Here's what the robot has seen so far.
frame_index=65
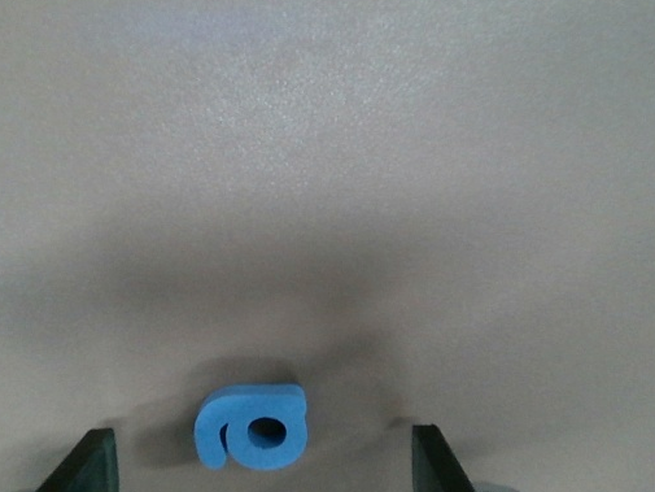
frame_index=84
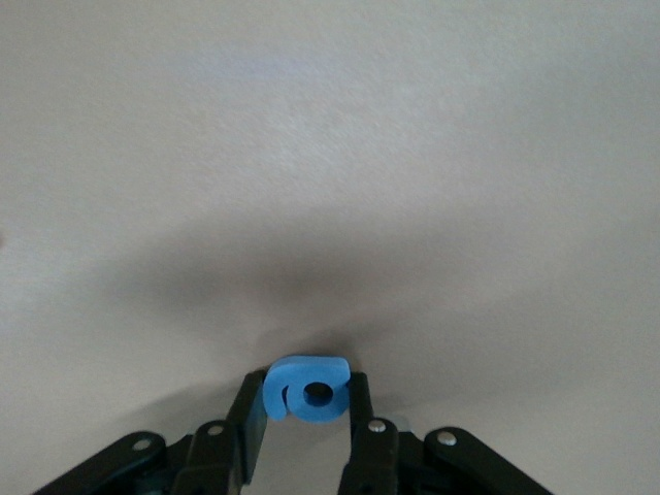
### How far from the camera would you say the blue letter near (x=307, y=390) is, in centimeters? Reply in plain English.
Roughly 15.7 centimetres.

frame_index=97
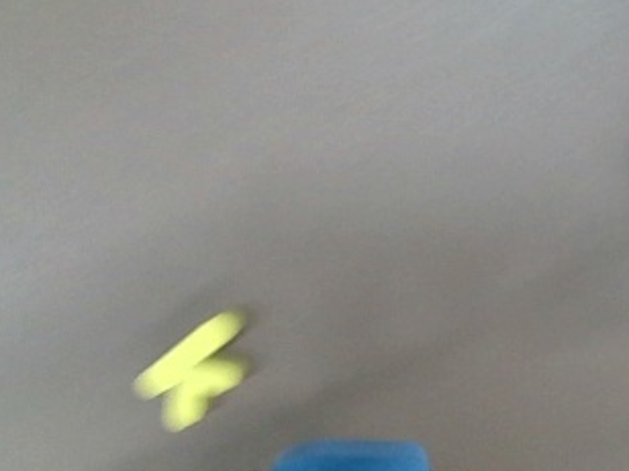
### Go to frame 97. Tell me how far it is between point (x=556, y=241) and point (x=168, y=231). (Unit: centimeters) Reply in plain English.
~11.7 centimetres

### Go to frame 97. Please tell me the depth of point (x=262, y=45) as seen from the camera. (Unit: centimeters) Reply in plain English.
I'd say 23.3 centimetres.

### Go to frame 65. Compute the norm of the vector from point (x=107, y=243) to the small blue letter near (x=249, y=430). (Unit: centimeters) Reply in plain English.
Just about 7.0 centimetres.

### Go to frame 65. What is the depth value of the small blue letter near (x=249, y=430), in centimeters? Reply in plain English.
About 15.1 centimetres from the camera.

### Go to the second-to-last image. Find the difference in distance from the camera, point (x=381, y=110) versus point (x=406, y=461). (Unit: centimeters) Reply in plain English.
I'd say 3.8 centimetres.

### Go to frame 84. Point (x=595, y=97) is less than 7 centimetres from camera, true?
no

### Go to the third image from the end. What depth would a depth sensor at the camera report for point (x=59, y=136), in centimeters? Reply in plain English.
Depth: 13.7 centimetres.

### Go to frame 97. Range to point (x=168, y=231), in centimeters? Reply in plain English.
Roughly 24.5 centimetres.

